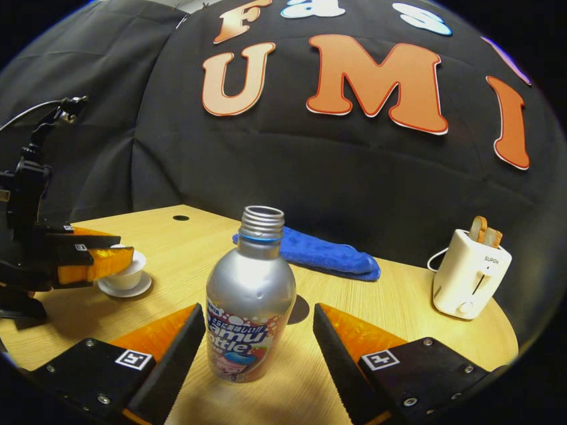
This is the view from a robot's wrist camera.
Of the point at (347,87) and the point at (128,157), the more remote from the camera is the point at (128,157).
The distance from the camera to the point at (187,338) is 9.6 cm.
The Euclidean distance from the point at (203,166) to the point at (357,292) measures 53.9 cm.
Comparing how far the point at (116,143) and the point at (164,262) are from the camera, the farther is the point at (116,143).
